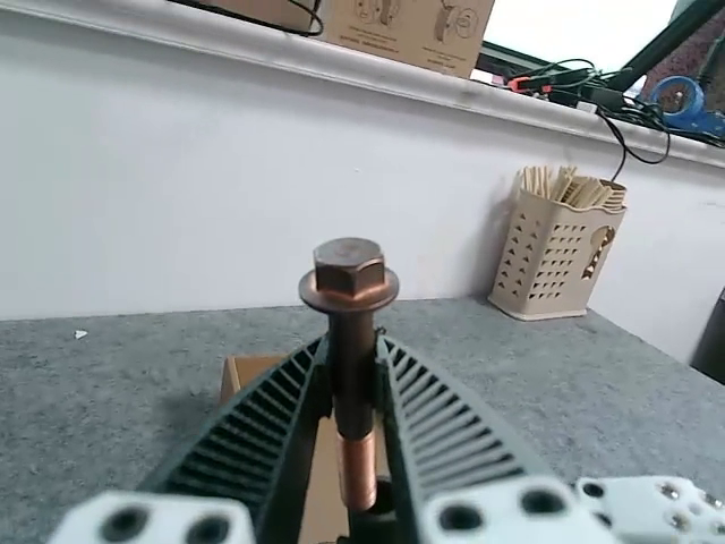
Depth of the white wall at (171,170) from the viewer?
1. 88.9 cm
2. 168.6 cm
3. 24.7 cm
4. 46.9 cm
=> 4
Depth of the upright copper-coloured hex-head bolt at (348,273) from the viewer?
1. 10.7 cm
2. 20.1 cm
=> 1
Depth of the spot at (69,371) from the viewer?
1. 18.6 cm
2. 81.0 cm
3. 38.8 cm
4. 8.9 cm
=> 3
